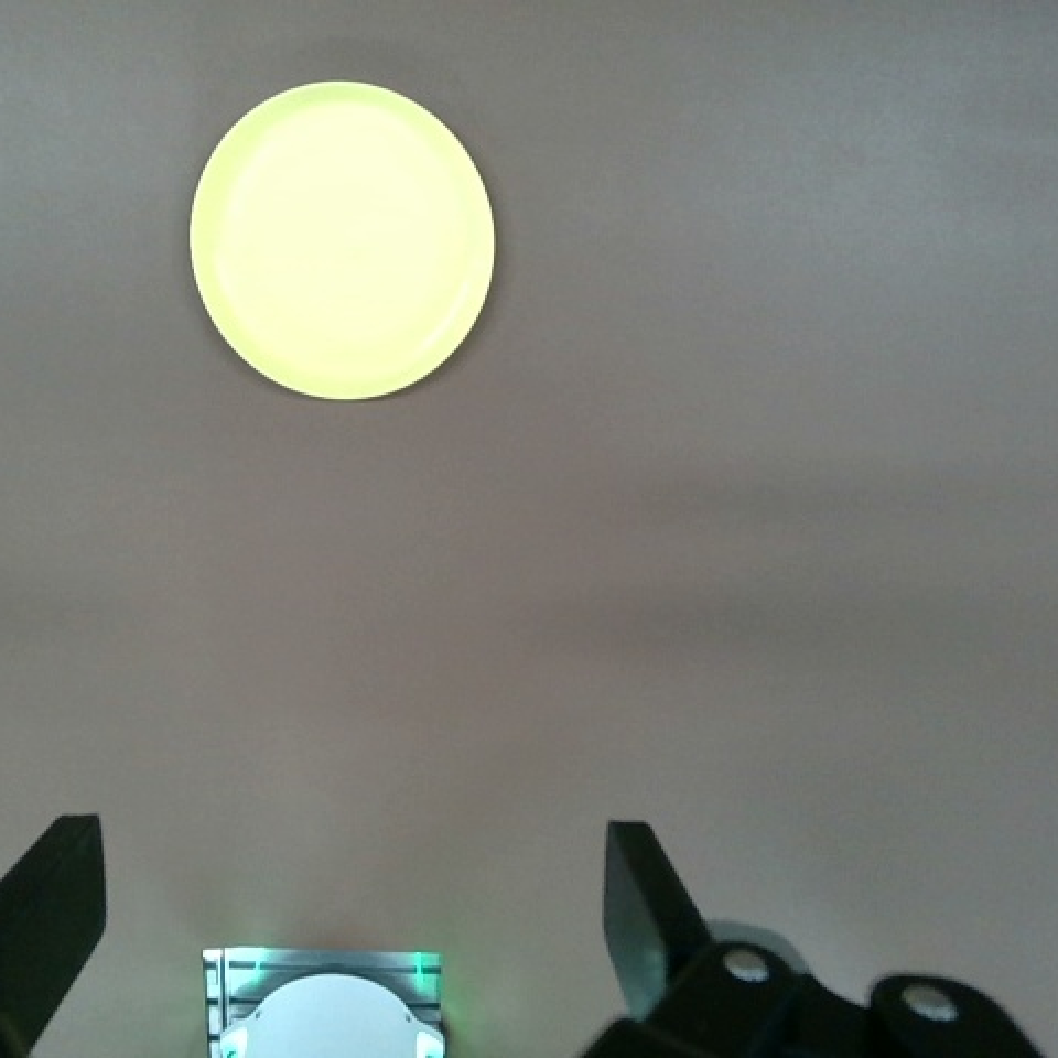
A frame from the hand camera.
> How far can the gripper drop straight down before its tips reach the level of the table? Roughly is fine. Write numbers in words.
Forty-two centimetres
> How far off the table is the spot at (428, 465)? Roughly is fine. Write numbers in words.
Zero centimetres
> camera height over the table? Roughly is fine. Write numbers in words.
Fifty-six centimetres
